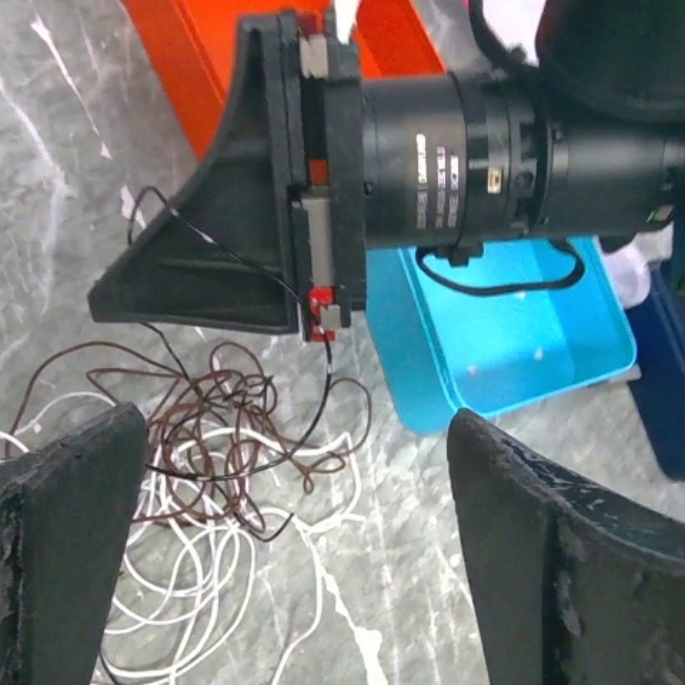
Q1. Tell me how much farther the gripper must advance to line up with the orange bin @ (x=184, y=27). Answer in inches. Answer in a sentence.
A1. Along the gripper's pointing direction, the orange bin @ (x=184, y=27) lies ahead of the fingertips by 10.9 inches.

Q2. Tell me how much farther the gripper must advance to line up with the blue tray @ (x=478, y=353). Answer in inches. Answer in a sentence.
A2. Along the gripper's pointing direction, the blue tray @ (x=478, y=353) lies ahead of the fingertips by 8.0 inches.

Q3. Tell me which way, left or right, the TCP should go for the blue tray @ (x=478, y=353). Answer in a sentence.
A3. In this image, the blue tray @ (x=478, y=353) sits on the gripper's right.

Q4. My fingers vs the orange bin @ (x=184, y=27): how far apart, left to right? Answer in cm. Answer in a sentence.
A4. The lateral offset of the orange bin @ (x=184, y=27) from the gripper fingertips is 7.3 centimetres left.

